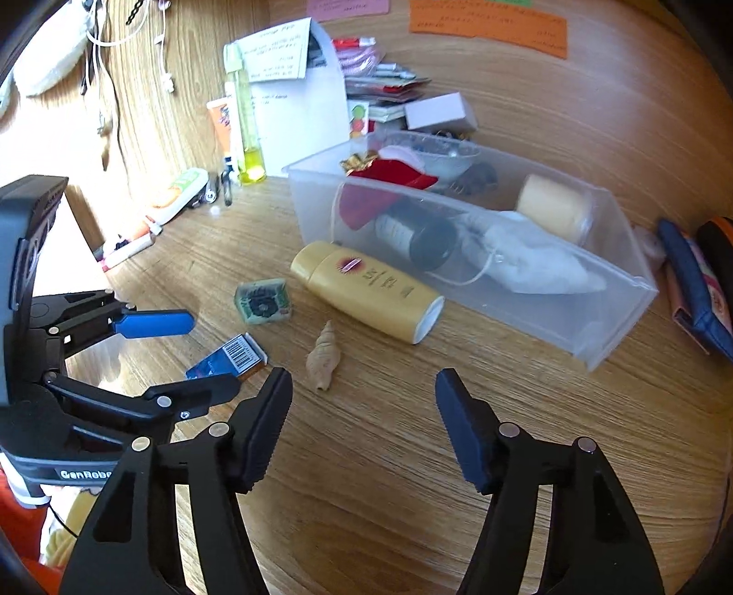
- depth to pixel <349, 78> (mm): 244
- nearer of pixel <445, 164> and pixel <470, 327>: pixel <470, 327>
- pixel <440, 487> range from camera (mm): 108
